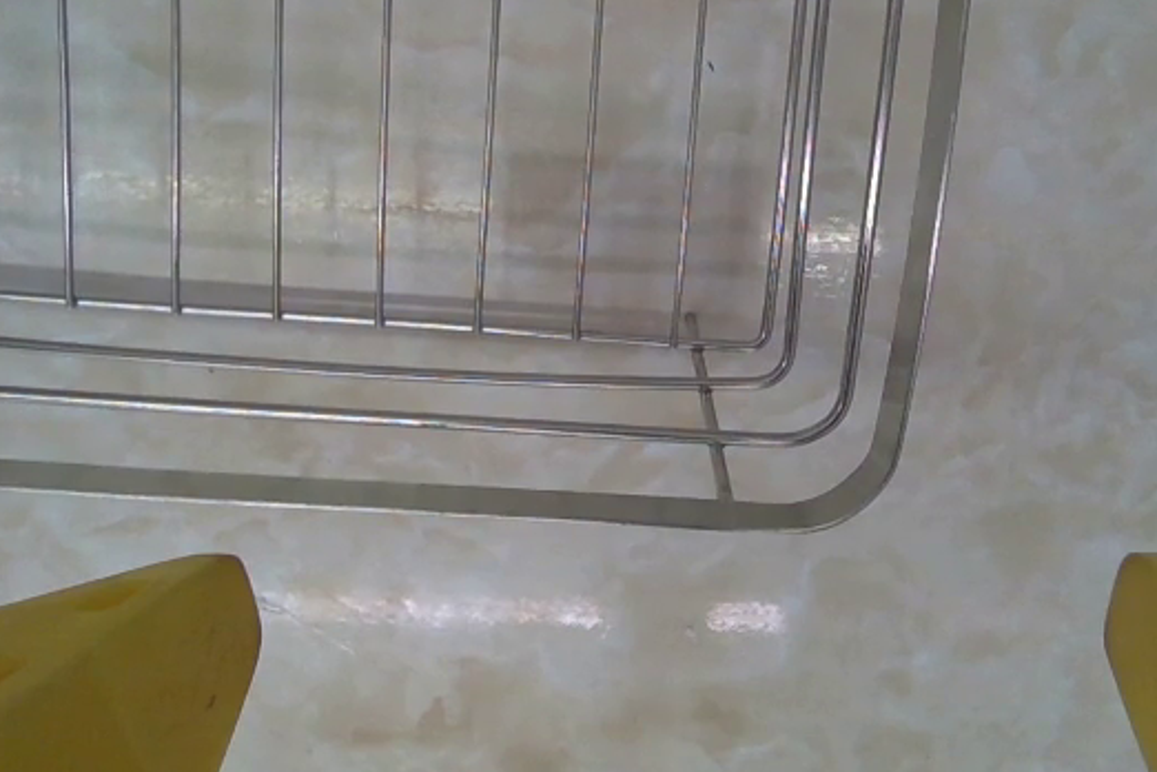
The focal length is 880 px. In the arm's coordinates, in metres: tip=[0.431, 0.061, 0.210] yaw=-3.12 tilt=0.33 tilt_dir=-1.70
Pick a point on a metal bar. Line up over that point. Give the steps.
Metal bar: at (685, 225)
Spot straight below the gripper: (647, 299)
Error right in the image: about 0.013 m
Error up in the image: about 0.026 m
Image right, in the arm's axes = (cos(yaw), sin(yaw)) = (cos(-3.12), sin(-3.12)) = (-1.000, -0.022)
Image up, in the arm's axes = (-sin(yaw), cos(yaw)) = (0.022, -1.000)
Move = error right * image right + error up * image up = 0.013 * (-1.000, -0.022) + 0.026 * (0.022, -1.000) = (-0.012, -0.026) m
Goal = tip + move = (0.431, 0.061) + (-0.012, -0.026) = (0.419, 0.035) m
Length of the move = sqrt((-0.012)^2 + (-0.026)^2) = 0.029 m
Lined up before the move (within 0.02 m)? 0.029 >= 0.02, so no
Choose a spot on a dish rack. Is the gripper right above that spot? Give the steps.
Dish rack: at (302, 247)
Spot straight below the gripper: (647, 299)
Error right in the image: about -0.112 m
Error up in the image: about 0.019 m
Image right, in the arm's axes = (cos(yaw), sin(yaw)) = (cos(-3.12), sin(-3.12)) = (-1.000, -0.022)
Image up, in the arm's axes = (-sin(yaw), cos(yaw)) = (0.022, -1.000)
Move = error right * image right + error up * image up = -0.112 * (-1.000, -0.022) + 0.019 * (0.022, -1.000) = (0.112, -0.017) m
Goal = tip + move = (0.431, 0.061) + (0.112, -0.017) = (0.543, 0.044) m
Length of the move = sqrt(0.112^2 + (-0.017)^2) = 0.113 m
Lined up (within 0.02 m)? 0.113 >= 0.02, so no
